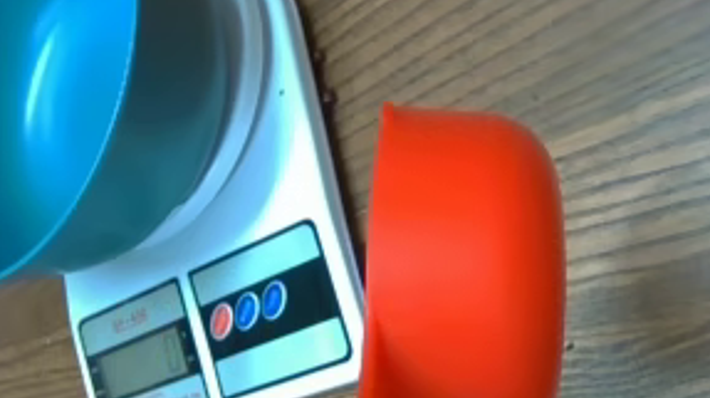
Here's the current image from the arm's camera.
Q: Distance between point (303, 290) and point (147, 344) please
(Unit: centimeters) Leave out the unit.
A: 8.7
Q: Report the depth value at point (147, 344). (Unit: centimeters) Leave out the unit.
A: 34.7
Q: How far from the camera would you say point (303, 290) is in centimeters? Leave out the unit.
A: 30.4
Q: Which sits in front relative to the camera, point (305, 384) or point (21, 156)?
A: point (305, 384)
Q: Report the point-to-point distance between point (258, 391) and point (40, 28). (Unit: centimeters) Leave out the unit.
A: 19.3
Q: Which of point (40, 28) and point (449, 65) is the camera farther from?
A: point (40, 28)
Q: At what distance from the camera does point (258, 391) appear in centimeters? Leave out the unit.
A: 31.4
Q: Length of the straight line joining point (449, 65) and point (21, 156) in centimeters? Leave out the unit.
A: 20.0
